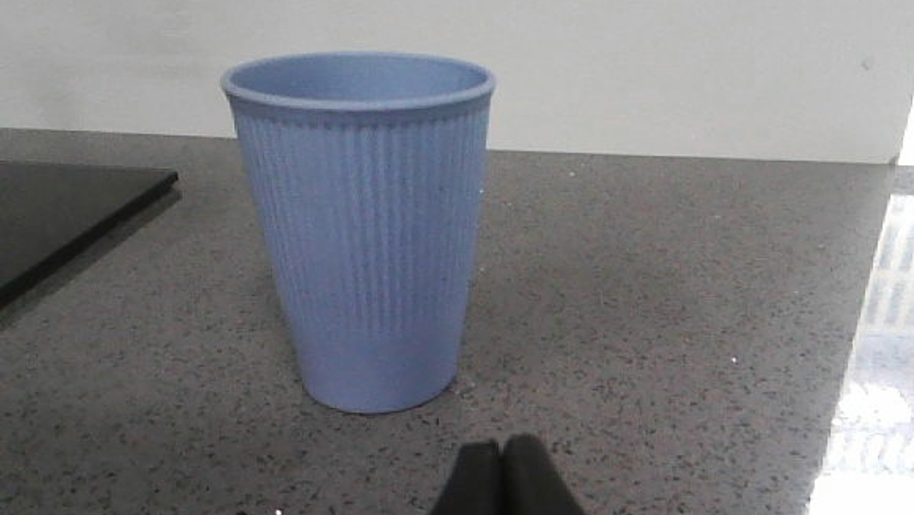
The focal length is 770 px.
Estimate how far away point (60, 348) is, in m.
0.296
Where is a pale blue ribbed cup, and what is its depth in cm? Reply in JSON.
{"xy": [362, 142], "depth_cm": 20.9}
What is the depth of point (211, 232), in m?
0.409
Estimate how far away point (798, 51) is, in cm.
52.2
